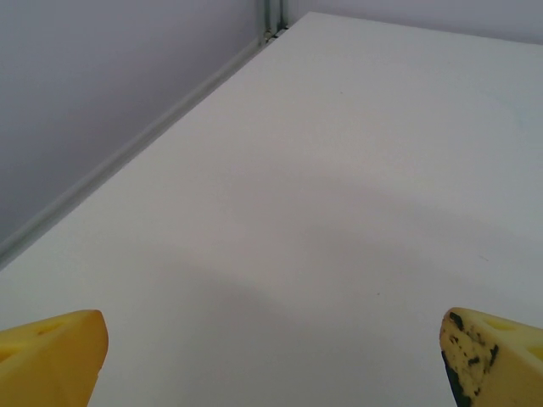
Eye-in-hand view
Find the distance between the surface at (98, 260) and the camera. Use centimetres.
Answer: roughly 20.6 centimetres
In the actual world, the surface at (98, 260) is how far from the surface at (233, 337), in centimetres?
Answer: roughly 10.1 centimetres
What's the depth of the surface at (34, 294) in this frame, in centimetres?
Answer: roughly 19.4 centimetres
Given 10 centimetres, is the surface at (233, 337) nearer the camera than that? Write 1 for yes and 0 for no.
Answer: 0
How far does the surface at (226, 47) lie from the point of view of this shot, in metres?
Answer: roughly 0.430 metres
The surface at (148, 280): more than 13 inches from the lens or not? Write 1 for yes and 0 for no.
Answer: 0
